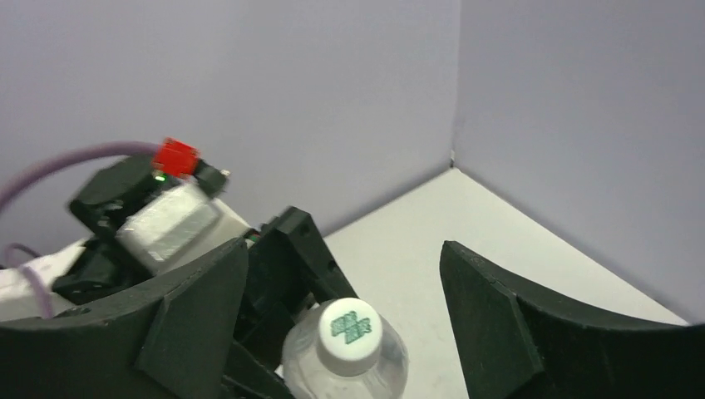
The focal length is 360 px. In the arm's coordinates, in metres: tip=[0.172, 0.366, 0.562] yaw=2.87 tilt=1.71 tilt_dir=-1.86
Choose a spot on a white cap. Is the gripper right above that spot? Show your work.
White cap: pixel (351, 327)
Spot straight below the gripper: below the picture
Offset right in the picture ≈ -0.001 m
Offset up in the picture ≈ -0.017 m (measured in the arm's xy plane; from this camera angle, the point appears above the landing spot)
Picture right, in the arm's axes = (cos(yaw), sin(yaw)) = (cos(2.87), sin(2.87)) = (-0.963, 0.268)
Picture up, in the arm's axes = (-sin(yaw), cos(yaw)) = (-0.268, -0.963)
Move = offset right · picture right + offset up · picture up = -0.001 · (-0.963, 0.268) + (-0.017) · (-0.268, -0.963) = (0.006, 0.016) m
Goal = tip + move = (0.172, 0.366) + (0.006, 0.016) = (0.178, 0.382) m
Length of the move = √(0.006² + 0.016²) = 0.017 m
Lined up (within 0.02 m)? 0.017 < 0.02, so yes
